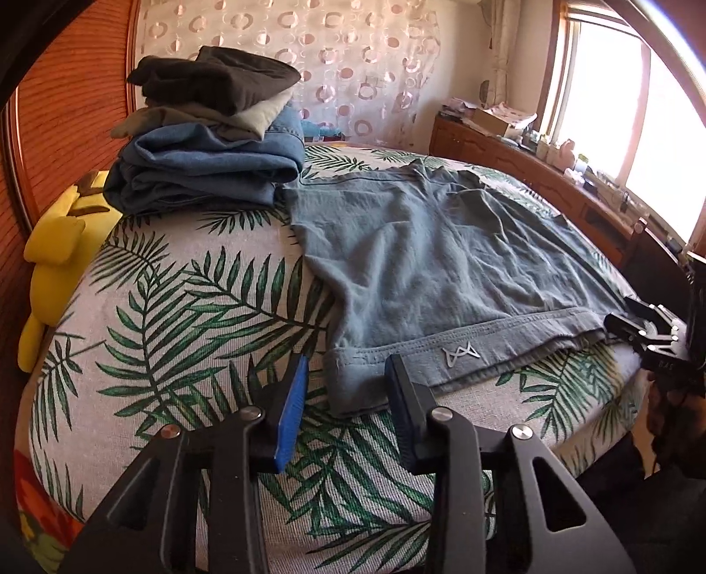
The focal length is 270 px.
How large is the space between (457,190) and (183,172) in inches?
12.08

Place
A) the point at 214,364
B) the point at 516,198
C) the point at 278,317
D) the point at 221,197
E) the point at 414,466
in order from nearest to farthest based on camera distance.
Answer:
the point at 414,466 → the point at 214,364 → the point at 278,317 → the point at 221,197 → the point at 516,198

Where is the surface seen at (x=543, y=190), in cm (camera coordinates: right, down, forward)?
(105.6, -58.2, 110.1)

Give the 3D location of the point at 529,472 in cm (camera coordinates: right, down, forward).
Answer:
(4.5, 4.3, 4.6)

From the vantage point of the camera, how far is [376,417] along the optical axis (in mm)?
114

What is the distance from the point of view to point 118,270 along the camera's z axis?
156mm

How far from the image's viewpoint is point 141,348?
4.71 inches

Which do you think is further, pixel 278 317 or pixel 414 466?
pixel 278 317

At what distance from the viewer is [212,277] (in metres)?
0.162

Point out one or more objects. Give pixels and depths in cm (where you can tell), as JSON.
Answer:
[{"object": "wooden headboard", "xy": [75, 111]}, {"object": "yellow plush toy", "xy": [58, 256]}, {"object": "leaf-print bed", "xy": [185, 318], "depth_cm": 13.7}]

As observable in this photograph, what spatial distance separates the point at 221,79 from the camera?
0.450 feet

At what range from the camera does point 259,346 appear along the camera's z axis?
0.433 ft

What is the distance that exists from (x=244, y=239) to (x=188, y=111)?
0.401 ft

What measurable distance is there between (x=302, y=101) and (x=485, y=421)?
2.075 meters

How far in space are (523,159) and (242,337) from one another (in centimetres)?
169.7

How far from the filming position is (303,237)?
0.626ft

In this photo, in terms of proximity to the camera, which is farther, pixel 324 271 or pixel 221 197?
pixel 221 197

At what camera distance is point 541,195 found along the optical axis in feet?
3.704
